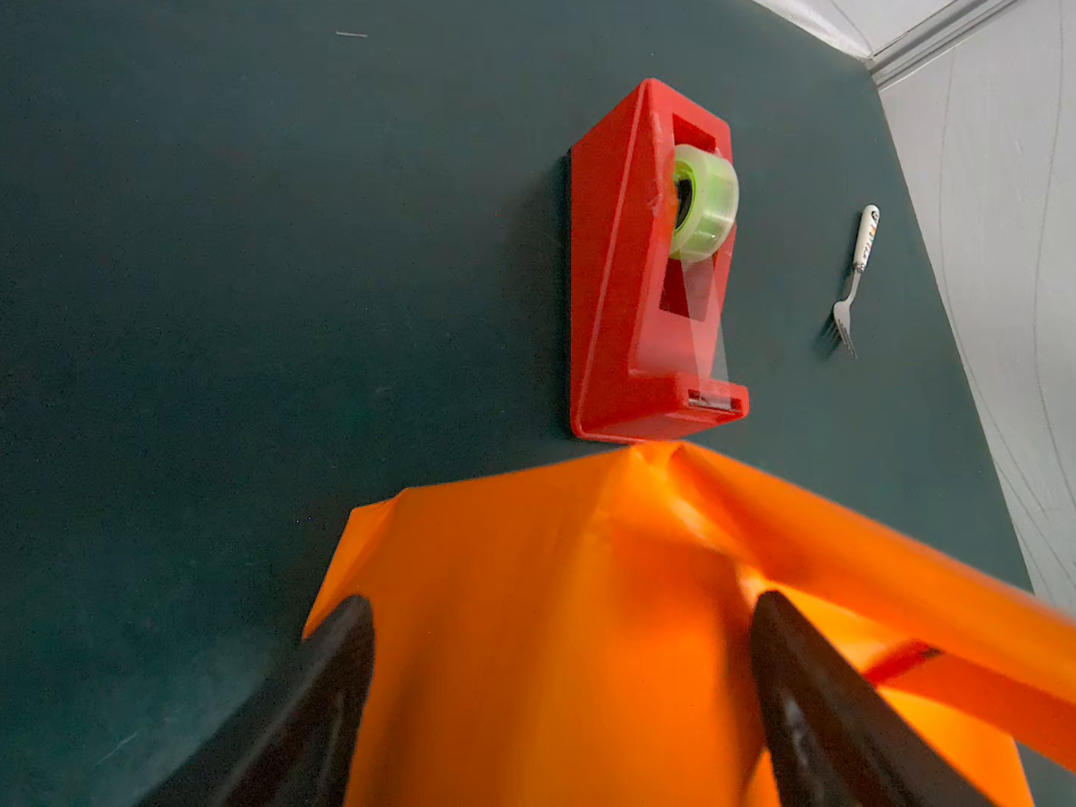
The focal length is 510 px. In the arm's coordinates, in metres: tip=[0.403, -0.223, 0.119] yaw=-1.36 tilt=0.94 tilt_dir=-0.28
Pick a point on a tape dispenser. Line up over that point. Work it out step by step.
Tape dispenser: pixel (619, 297)
Going straight down, the gripper lands at: (384, 583)
Offset right in the image ≈ 0.080 m
Offset up in the image ≈ 0.109 m
Image right, in the arm's axes = (cos(yaw), sin(yaw)) = (cos(-1.36), sin(-1.36)) = (0.209, -0.978)
Image up, in the arm's axes = (-sin(yaw), cos(yaw)) = (0.978, 0.209)
Move = offset right × image right + offset up × image up = 0.080 × (0.209, -0.978) + 0.109 × (0.978, 0.209) = (0.123, -0.055) m
Goal = tip + move = (0.403, -0.223) + (0.123, -0.055) = (0.526, -0.278) m
Distance to move = √(0.123² + (-0.055)²) = 0.135 m
Lined up already (within 0.02 m)? 0.135 ≥ 0.02, so no
